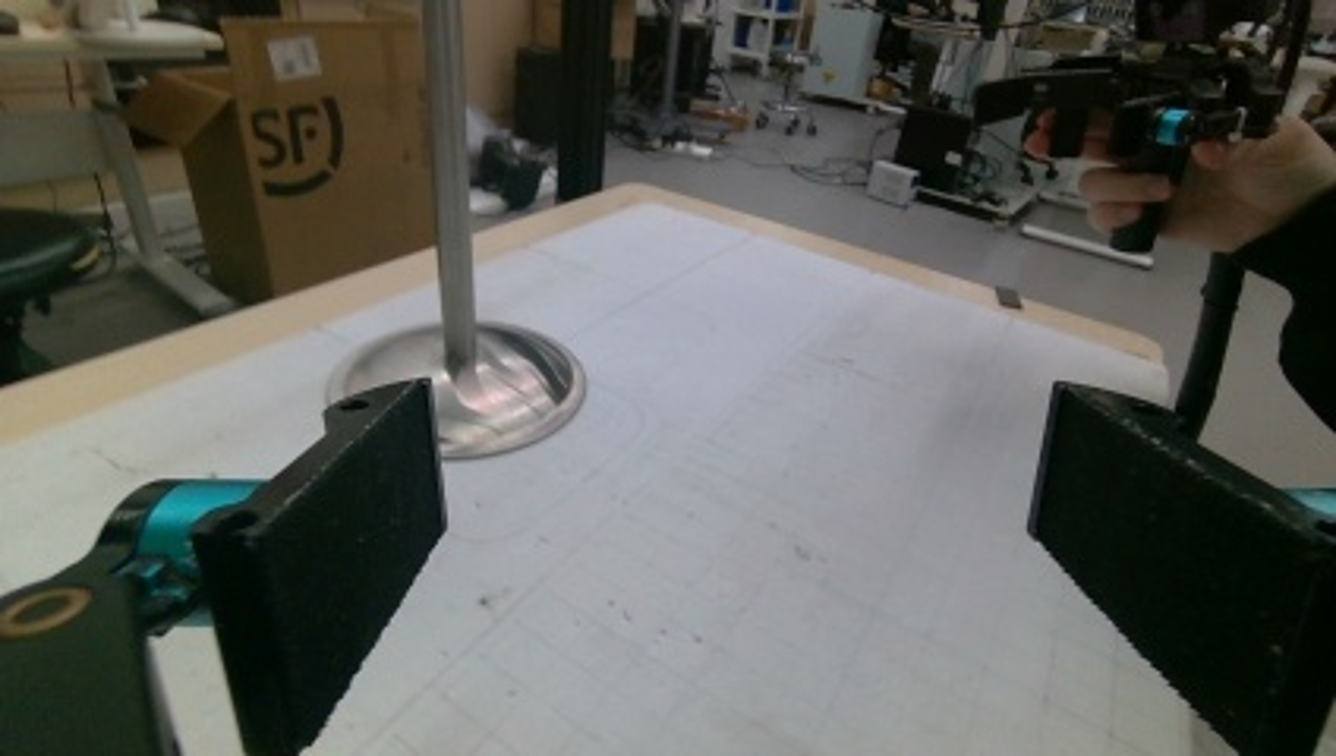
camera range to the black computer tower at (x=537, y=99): 329 centimeters
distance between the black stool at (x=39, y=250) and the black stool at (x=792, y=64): 455 centimeters
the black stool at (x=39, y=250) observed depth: 92 centimeters
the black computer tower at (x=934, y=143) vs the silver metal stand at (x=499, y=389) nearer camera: the silver metal stand
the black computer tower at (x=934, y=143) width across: 31 centimeters
